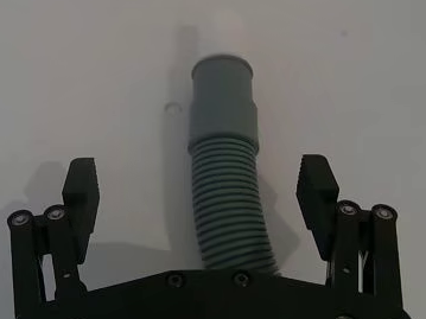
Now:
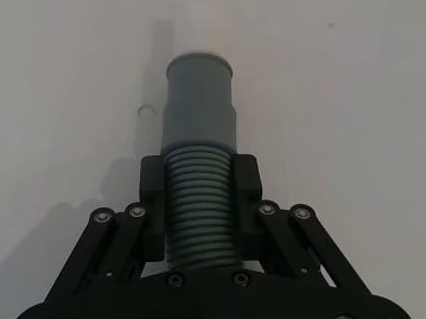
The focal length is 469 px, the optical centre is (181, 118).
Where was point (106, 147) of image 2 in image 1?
[134, 142]
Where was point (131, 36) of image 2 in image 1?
[156, 38]
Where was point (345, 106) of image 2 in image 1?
[358, 107]
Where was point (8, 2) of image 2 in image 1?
[41, 5]
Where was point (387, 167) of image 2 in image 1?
[397, 166]
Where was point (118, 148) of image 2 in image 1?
[145, 143]
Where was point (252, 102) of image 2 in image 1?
[270, 102]
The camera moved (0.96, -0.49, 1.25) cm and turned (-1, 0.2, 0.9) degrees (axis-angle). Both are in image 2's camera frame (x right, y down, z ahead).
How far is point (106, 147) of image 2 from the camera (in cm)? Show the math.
In image 1: (134, 142)
Lens distortion: small
Corrected for the turn = (134, 142) rotated by (1, -0.2, -0.9) degrees = (133, 135)
Disparity in x = 133 - 106 = 27 px
Pixels from centre = 133 - 181 = -48 px
Depth = (focal length * move right - pixels from centre * move ahead) / disparity = (469 * 0.96 - (-48) * 1.25) / 27 = (450.24 - (-60)) / 27 = 510.24 / 27 = 18.9 cm
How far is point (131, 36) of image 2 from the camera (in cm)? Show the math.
In image 1: (156, 38)
Lens distortion: small
Corrected for the turn = (156, 38) rotated by (1, -0.2, -0.9) degrees = (153, 30)
Disparity in x = 153 - 131 = 22 px
Pixels from centre = 153 - 181 = -28 px
Depth = (focal length * move right - pixels from centre * move ahead) / disparity = (469 * 0.96 - (-28) * 1.25) / 22 = (450.24 - (-35)) / 22 = 485.24 / 22 = 22.1 cm
